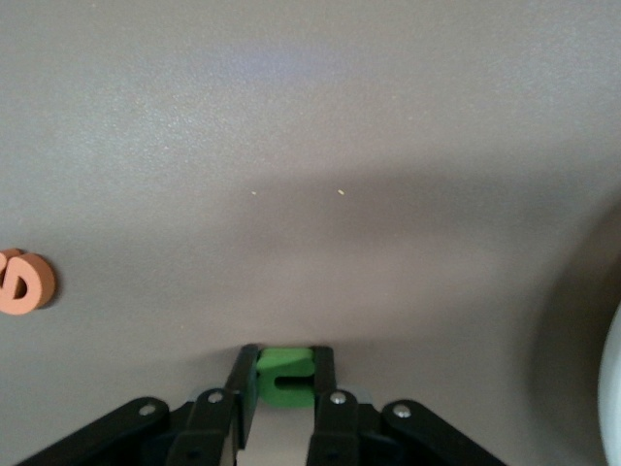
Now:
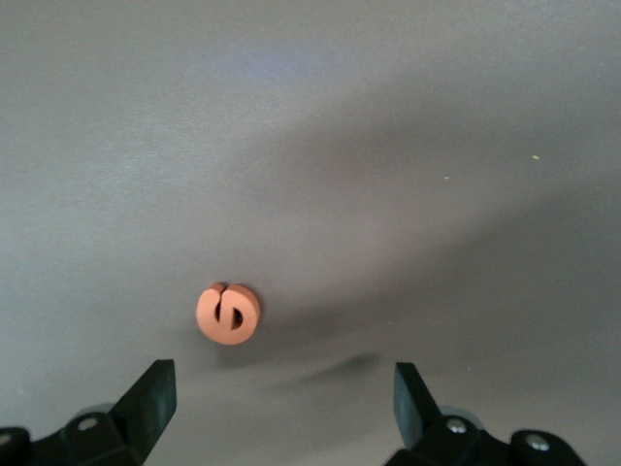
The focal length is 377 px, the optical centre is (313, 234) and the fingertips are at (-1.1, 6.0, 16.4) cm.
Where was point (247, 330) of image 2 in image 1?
[30, 302]
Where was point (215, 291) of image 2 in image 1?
[3, 256]
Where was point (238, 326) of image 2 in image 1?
[21, 296]
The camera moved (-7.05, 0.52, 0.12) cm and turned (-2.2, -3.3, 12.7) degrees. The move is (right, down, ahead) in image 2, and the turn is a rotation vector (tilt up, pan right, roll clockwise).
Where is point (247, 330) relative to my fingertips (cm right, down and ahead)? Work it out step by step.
In image 1: (30, 302)
Lens distortion: small
Corrected for the turn = (30, 302) rotated by (2.2, 3.3, -12.7) degrees = (84, 340)
Disparity in x = 84 - 247 = -163 px
Pixels from centre = 84 - 313 = -229 px
Depth = (focal length × move right - pixels from centre × move ahead) / disparity = (377 × (-7.05) - (-229) × 0.12) / (-163) = (-2657.85 - (-27.48)) / (-163) = -2630.37 / (-163) = 16.1 cm
Right of the camera = (x - centre x) × depth / focal length = (247 - 313) × 16.1 / 377 = -2.8 cm
Down from the camera = (y - centre y) × depth / focal length = (330 - 234) × 16.1 / 377 = 4.1 cm
From the fingertips = (right, down, depth) - fingertips = (-2.8, 4.1, 16.1) - (-1.1, 6.0, 16.4) = (-1.7, -1.9, -0.3) cm
If I closed now, would that point be between the fingertips? no
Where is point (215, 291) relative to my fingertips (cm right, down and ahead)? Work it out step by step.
In image 1: (3, 256)
Lens distortion: small
Corrected for the turn = (3, 256) rotated by (2.2, 3.3, -12.7) degrees = (49, 303)
Disparity in x = 49 - 215 = -166 px
Pixels from centre = 49 - 313 = -264 px
Depth = (focal length × move right - pixels from centre × move ahead) / disparity = (377 × (-7.05) - (-264) × 0.12) / (-166) = (-2657.85 - (-31.68)) / (-166) = -2626.17 / (-166) = 15.8 cm
Right of the camera = (x - centre x) × depth / focal length = (215 - 313) × 15.8 / 377 = -4.1 cm
Down from the camera = (y - centre y) × depth / focal length = (291 - 234) × 15.8 / 377 = 2.4 cm
From the fingertips = (right, down, depth) - fingertips = (-4.1, 2.4, 15.8) - (-1.1, 6.0, 16.4) = (-3.0, -3.6, -0.6) cm
If I closed now, would that point be between the fingertips? no
